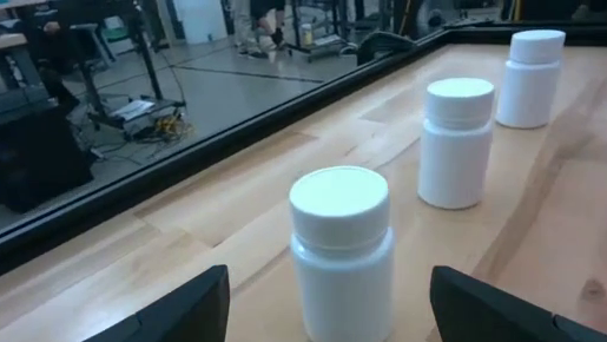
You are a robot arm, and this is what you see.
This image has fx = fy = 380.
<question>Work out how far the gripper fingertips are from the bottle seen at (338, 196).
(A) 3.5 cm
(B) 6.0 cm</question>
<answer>(A)</answer>
